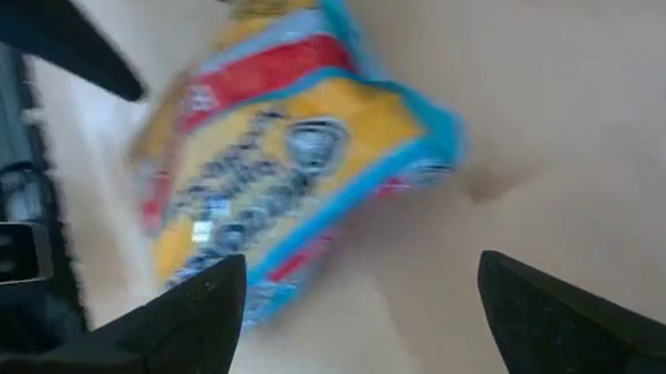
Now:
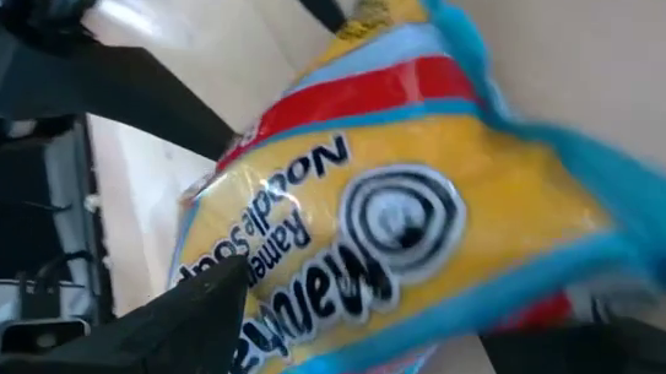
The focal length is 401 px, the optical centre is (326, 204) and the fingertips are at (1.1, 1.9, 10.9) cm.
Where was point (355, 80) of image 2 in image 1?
[268, 53]
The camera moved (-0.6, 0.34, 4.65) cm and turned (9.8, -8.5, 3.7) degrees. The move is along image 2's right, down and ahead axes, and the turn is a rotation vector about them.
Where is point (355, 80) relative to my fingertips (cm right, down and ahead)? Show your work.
Same point in image 1: (268, 53)
Lens distortion: small
With the camera's turn undone = (268, 53) rotated by (-9.8, 8.5, -3.7) degrees = (322, 130)
Parallax in y = 130 − 80 = 50 px
Pixels from centre = 130 − 204 = -74 px
Depth = (focal length × move down − pixels from centre × move ahead) ÷ parallax = (401 × 0.34 − (-74) × 4.65) ÷ 50 = (136.34 − (-344.1)) ÷ 50 = 480.44 ÷ 50 = 9.6 cm
Right of the camera = (x − centre x) × depth ÷ focal length = (355 − 326) × 9.6 ÷ 401 = 0.7 cm
Down from the camera = (y − centre y) × depth ÷ focal length = (80 − 204) × 9.6 ÷ 401 = -3.0 cm
From the fingertips = (right, down, depth) − fingertips = (0.7, -3.0, 9.6) − (1.1, 1.9, 10.9) = (-0.4, -4.9, -1.3) cm
Between the fingers? no
